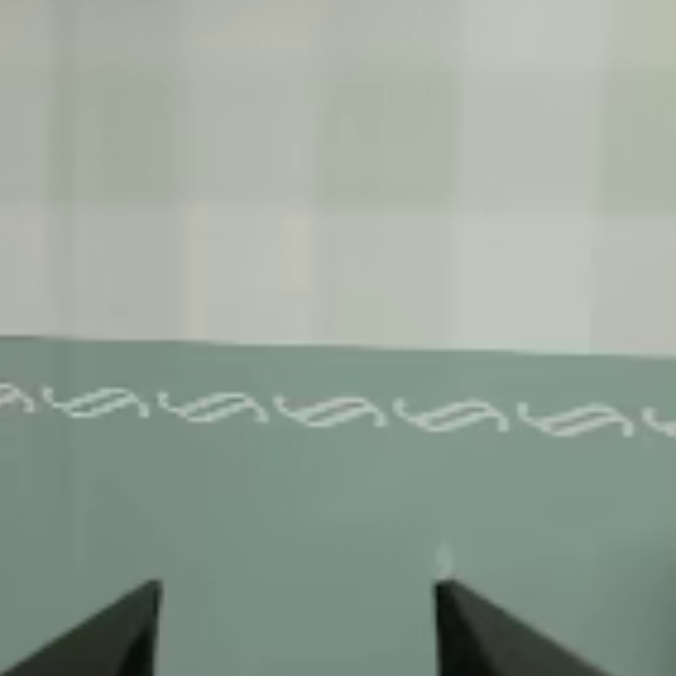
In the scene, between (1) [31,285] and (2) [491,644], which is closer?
(2) [491,644]

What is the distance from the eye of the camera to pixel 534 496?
327 mm

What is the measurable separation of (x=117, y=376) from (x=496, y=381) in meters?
0.11

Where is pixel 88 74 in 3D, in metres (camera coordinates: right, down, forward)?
(-0.074, -0.078, 0.329)

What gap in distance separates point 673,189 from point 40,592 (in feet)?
0.74

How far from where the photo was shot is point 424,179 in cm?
32.5

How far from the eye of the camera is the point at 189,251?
0.33 meters

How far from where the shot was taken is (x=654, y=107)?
1.051 ft

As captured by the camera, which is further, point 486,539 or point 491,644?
point 486,539

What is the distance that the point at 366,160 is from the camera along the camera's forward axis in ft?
1.07

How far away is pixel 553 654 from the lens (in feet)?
0.52

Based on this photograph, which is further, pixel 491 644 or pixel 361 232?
pixel 361 232

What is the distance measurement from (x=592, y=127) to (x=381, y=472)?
11.7 cm

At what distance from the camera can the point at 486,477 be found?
327 mm

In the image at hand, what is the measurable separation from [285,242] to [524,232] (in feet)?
0.23

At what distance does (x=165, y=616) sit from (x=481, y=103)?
0.594ft

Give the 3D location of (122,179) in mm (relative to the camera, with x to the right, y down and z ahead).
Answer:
(-65, -48, 331)

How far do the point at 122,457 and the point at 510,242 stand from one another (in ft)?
0.44

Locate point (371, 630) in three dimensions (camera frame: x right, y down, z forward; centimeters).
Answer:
(1.0, 8.9, 33.1)

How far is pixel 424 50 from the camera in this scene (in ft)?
1.06

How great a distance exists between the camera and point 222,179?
1.078 ft
